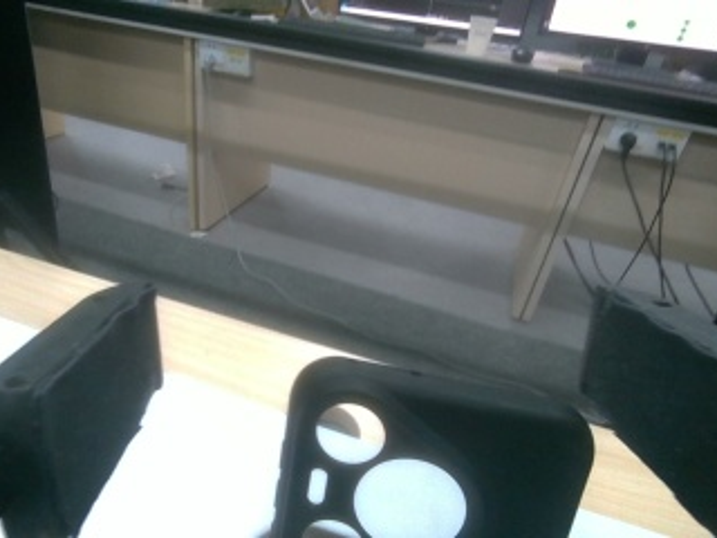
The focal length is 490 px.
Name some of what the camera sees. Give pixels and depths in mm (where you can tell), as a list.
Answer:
- bin stand desks (433, 124): 1424 mm
- black phone case (433, 465)

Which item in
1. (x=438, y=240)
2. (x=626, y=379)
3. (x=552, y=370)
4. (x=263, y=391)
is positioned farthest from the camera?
(x=438, y=240)

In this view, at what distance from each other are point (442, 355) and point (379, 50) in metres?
0.86

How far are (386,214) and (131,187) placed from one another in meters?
1.12

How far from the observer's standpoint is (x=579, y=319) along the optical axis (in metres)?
1.71

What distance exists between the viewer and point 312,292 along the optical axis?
1.61 metres

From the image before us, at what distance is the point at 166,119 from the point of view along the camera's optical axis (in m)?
1.59

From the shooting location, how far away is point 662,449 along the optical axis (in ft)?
0.26

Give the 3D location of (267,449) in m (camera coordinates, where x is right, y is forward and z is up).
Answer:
(-0.055, 0.288, -0.108)

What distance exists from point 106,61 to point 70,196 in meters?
0.61

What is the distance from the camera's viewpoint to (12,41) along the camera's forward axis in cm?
106.4

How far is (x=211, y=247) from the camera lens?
1.73 metres

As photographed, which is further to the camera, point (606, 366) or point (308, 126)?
point (308, 126)

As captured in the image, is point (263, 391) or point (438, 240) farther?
point (438, 240)

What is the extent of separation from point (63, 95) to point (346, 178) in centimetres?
104.6

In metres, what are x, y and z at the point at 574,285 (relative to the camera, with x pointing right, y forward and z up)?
(0.790, 1.845, -0.062)

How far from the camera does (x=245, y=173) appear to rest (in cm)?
194.4

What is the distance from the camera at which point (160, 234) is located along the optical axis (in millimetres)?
1750
